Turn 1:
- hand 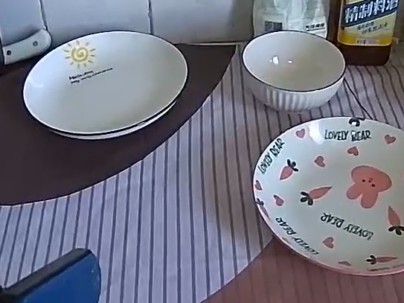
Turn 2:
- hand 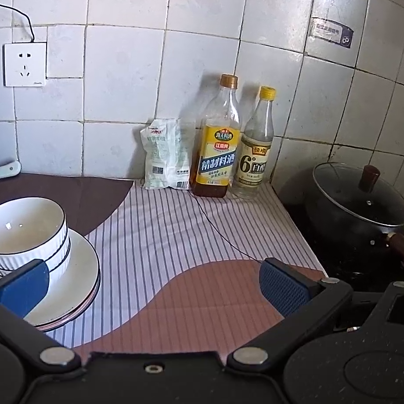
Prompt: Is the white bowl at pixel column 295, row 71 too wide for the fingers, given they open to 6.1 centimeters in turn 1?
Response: yes

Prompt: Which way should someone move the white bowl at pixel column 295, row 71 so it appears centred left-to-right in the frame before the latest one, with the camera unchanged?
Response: left

